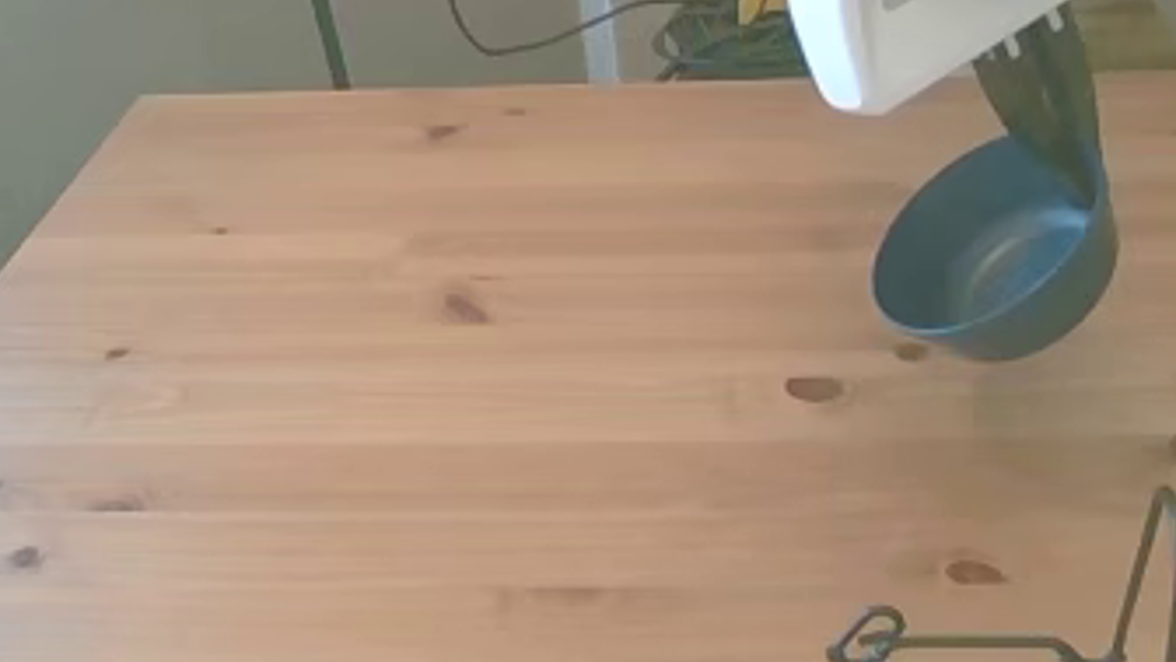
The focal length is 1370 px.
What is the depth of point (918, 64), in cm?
59.9
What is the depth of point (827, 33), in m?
0.584
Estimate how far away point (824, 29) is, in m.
0.586
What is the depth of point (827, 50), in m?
0.590
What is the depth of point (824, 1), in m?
0.578
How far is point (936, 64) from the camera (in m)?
0.604
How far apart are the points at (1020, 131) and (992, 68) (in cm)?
4.0
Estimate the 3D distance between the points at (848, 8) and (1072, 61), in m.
0.130
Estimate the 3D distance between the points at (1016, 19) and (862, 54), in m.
0.084
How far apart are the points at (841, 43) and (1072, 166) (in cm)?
14.2
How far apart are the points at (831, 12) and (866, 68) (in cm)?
2.9
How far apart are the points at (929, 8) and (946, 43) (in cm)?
1.8
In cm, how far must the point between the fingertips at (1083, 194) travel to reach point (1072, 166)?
2.4
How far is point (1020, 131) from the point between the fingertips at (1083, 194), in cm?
4.6
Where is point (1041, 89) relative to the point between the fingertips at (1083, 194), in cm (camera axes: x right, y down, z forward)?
-2.6, -4.9, -2.8
